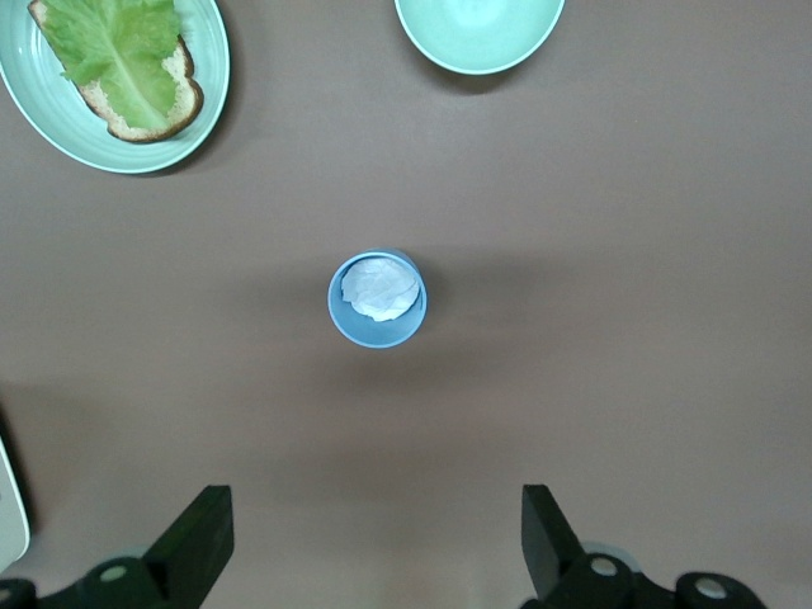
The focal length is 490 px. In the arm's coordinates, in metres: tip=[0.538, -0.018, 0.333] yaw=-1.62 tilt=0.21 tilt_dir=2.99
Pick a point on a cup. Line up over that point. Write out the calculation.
Cup: at (378, 301)
Where the gripper would land: (404, 286)
Gap right in the image ≈ -0.023 m
Gap up in the image ≈ -0.014 m
Image right, in the arm's axes = (cos(yaw), sin(yaw)) = (cos(-1.62), sin(-1.62)) = (-0.049, -0.999)
Image up, in the arm's axes = (-sin(yaw), cos(yaw)) = (0.999, -0.049)
Move = gap right × image right + gap up × image up = -0.023 × (-0.049, -0.999) + (-0.014) × (0.999, -0.049) = (-0.013, 0.024) m
Target = tip + move = (0.538, -0.018) + (-0.013, 0.024) = (0.525, 0.006) m
Length of the move = √((-0.013)² + 0.024²) = 0.027 m
Lined up before the move (within 0.02 m)? 0.027 ≥ 0.02, so no
